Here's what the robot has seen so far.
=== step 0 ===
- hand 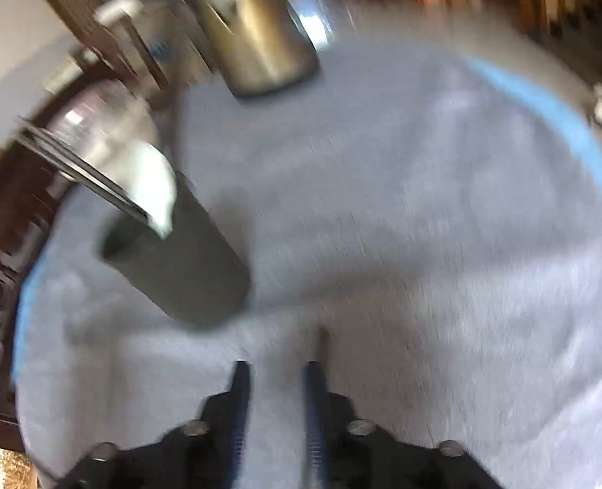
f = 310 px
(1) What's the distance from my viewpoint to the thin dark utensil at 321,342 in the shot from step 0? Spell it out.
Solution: two hundred four millimetres
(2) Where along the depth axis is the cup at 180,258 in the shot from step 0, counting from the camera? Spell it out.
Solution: one hundred eighty millimetres
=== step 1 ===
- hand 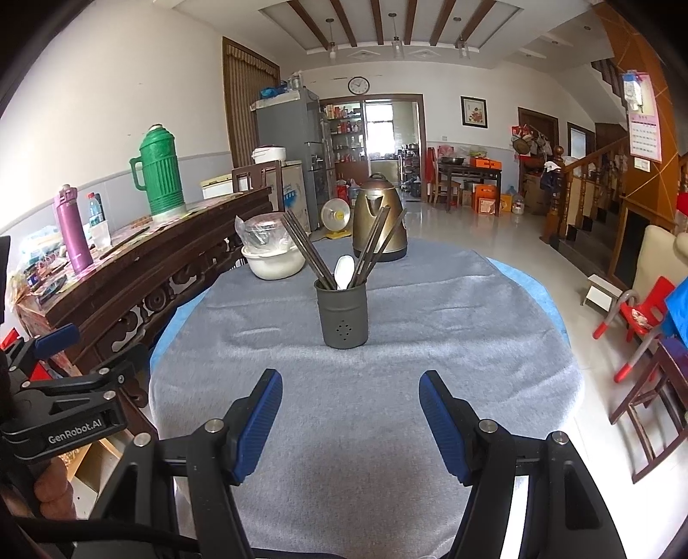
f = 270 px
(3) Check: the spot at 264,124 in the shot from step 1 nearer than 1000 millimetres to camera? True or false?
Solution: false
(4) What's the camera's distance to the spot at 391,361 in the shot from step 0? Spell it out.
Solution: one hundred eighty-four millimetres
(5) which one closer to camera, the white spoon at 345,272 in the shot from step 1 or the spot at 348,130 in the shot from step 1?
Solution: the white spoon at 345,272 in the shot from step 1
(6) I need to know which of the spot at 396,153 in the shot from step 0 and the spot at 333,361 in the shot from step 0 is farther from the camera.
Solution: the spot at 396,153 in the shot from step 0
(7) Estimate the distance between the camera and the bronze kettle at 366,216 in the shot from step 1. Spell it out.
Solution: six hundred fifty-eight millimetres
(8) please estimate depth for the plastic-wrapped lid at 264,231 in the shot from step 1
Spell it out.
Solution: five hundred ninety-seven millimetres
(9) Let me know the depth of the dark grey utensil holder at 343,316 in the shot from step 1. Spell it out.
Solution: three hundred eighty-eight millimetres
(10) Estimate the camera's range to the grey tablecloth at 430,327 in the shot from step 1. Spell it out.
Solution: four hundred forty-nine millimetres
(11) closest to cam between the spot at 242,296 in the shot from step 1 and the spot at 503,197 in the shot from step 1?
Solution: the spot at 242,296 in the shot from step 1
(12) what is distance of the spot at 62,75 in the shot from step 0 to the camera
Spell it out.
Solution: one thousand ninety-four millimetres
